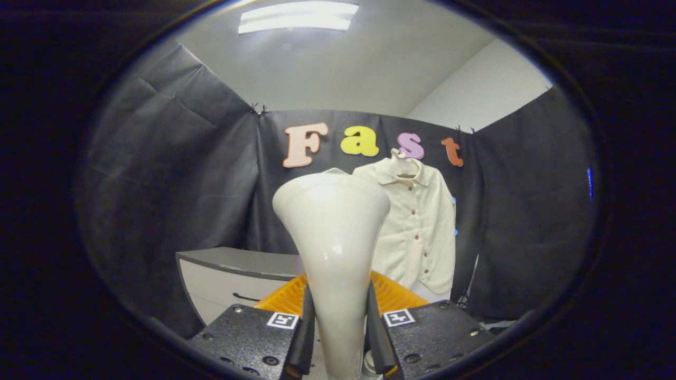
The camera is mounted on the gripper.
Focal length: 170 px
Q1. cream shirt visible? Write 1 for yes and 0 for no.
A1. 1

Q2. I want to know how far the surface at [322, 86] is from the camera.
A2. 72.9 in.

